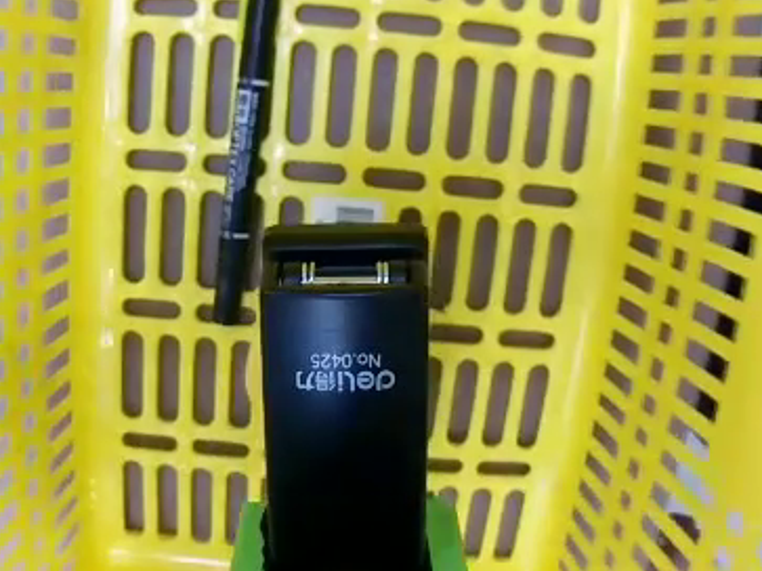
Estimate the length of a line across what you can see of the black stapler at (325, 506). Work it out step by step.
Real size ≈ 2.5 cm
Endpoints: (264, 507), (424, 506)
Apparent size = √((424 − 264)² + (507 − 506)²) = 160 px
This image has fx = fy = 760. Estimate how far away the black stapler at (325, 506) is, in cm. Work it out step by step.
Depth = focal length × real size ÷ apparent size = 760 × 2.5 ÷ 160 = 11.9 cm
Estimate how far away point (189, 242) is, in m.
0.264
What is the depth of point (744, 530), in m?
0.177
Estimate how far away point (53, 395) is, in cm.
25.1
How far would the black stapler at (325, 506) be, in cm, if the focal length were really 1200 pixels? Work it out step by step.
Depth = focal length × real size ÷ apparent size = 1200 × 2.5 ÷ 160 = 18.8 cm
